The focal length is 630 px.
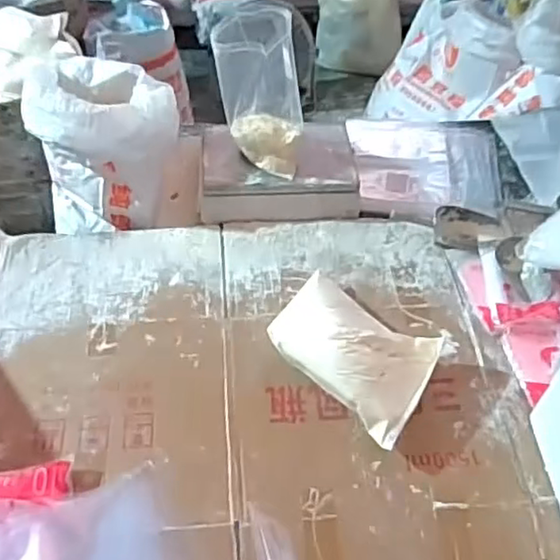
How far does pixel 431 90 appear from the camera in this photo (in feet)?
6.786

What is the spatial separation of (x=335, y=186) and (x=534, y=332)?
0.470 m

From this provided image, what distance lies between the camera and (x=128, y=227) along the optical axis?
1.316 metres

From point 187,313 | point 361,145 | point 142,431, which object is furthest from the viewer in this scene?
point 361,145

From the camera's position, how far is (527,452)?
3.358 feet

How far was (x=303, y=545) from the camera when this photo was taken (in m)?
0.917

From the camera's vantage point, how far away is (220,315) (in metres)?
1.179

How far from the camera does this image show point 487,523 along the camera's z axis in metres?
0.947

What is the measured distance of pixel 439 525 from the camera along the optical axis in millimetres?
945

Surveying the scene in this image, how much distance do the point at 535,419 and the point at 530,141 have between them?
76.9cm

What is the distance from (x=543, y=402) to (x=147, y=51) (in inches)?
61.47

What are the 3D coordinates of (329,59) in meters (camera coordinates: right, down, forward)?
(0.213, -0.950, 2.725)

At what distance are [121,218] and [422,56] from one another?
1279 mm

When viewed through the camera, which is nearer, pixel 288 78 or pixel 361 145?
pixel 288 78

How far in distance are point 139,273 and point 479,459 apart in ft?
2.295

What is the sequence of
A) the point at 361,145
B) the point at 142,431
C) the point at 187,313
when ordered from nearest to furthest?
1. the point at 142,431
2. the point at 187,313
3. the point at 361,145

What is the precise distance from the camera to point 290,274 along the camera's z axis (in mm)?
1251

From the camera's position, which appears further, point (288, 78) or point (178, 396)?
point (288, 78)

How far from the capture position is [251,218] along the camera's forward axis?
1309 mm

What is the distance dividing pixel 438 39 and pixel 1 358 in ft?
5.343

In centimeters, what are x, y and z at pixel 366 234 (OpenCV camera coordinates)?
(17.9, -9.4, 130.3)

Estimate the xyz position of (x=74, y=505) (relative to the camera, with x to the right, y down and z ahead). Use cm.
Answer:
(-30.7, 33.7, 93.3)
